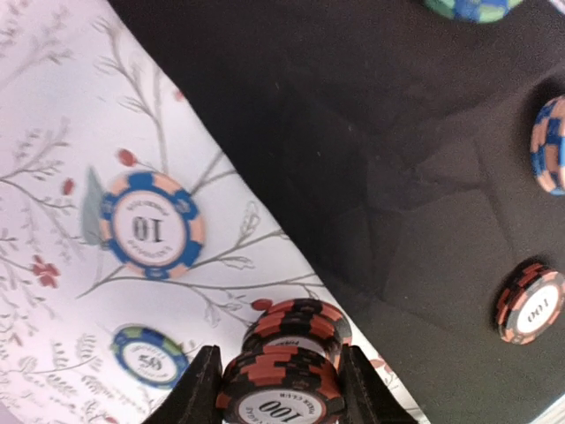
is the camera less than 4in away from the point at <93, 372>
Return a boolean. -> False
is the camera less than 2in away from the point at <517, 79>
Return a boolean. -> False
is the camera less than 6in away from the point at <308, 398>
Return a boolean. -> True
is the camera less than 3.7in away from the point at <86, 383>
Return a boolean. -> False
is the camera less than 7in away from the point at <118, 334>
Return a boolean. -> True
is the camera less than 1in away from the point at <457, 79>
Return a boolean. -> False
